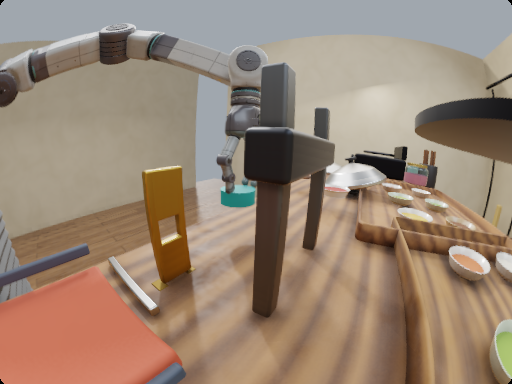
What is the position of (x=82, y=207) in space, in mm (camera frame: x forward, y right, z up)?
(2044, -2628, -235)

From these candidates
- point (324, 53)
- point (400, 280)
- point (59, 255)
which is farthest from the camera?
point (324, 53)

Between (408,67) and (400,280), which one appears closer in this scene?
(400,280)

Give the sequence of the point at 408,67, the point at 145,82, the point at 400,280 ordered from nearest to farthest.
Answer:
the point at 400,280
the point at 408,67
the point at 145,82

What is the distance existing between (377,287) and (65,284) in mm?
371

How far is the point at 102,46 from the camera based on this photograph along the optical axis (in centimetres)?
25.6

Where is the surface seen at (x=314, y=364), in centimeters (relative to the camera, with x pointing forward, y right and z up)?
(12.4, 5.6, -16.6)

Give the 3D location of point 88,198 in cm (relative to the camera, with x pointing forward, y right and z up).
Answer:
(212.6, -255.6, -9.9)

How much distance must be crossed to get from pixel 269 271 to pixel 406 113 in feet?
8.716

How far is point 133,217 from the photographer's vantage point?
89.11 inches

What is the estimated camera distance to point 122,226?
1.964 metres

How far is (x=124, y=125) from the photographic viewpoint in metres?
2.468

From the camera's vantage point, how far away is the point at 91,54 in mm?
252

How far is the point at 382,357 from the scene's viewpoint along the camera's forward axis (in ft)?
0.369

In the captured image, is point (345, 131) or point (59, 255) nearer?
point (59, 255)

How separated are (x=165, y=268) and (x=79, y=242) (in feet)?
7.342

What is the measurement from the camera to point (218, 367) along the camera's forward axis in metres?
0.122

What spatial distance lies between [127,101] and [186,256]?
3.327m

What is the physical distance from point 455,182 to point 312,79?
2430mm

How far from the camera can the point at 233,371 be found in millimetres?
119

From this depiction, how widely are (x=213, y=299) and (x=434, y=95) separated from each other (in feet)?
9.698

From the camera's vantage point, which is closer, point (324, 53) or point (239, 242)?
point (239, 242)

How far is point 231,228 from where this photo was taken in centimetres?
42.8
